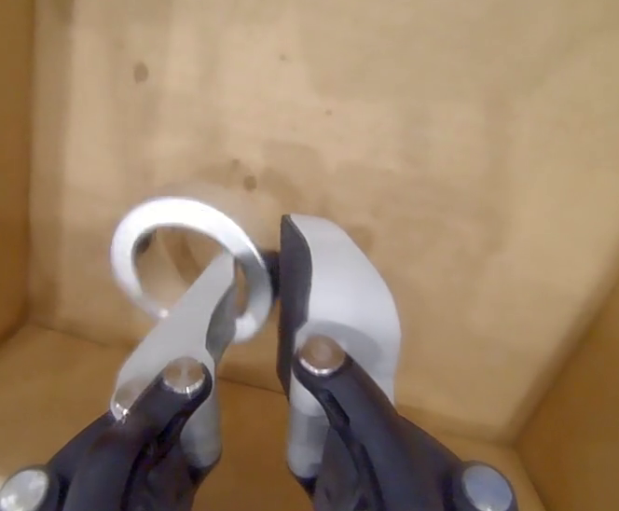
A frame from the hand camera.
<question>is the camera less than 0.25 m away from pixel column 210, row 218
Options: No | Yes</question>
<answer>Yes</answer>
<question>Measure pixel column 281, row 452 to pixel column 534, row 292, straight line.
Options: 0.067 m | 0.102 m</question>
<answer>0.102 m</answer>
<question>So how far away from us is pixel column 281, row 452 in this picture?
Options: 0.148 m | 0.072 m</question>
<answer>0.148 m</answer>
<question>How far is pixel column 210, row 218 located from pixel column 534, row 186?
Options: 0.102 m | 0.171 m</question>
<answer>0.102 m</answer>
